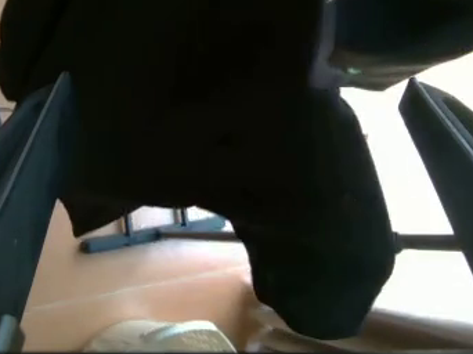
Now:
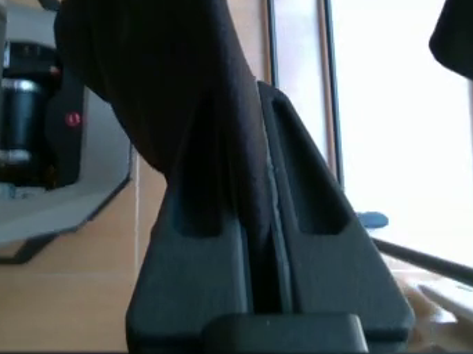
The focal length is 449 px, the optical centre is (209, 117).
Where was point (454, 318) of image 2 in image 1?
hidden
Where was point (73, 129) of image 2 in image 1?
out of view
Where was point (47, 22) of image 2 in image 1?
out of view
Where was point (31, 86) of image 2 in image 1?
out of view
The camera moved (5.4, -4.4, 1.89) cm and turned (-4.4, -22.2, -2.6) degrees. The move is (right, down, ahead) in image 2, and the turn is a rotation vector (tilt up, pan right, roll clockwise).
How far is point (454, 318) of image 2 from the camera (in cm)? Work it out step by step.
Same point in image 1: hidden, so can't triangulate
Depth ≈ 114.7 cm
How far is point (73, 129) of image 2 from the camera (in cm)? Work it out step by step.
Same point in image 1: out of view, so can't triangulate
Depth ≈ 95.6 cm
